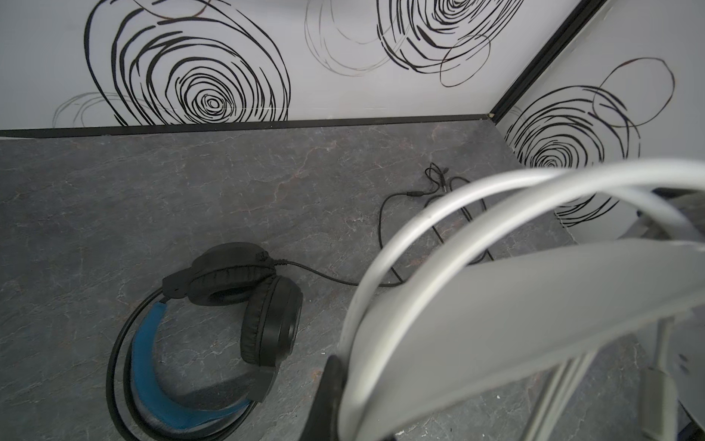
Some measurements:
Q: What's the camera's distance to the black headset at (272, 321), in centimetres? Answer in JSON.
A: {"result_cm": 27.1}
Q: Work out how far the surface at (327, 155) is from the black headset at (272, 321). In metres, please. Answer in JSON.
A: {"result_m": 0.343}
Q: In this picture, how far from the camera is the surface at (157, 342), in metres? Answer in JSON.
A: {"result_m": 0.316}
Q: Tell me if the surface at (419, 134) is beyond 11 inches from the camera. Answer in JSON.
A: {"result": true}
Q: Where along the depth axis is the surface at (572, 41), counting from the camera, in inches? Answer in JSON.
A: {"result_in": 23.3}
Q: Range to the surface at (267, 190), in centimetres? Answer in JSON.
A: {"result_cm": 45.1}
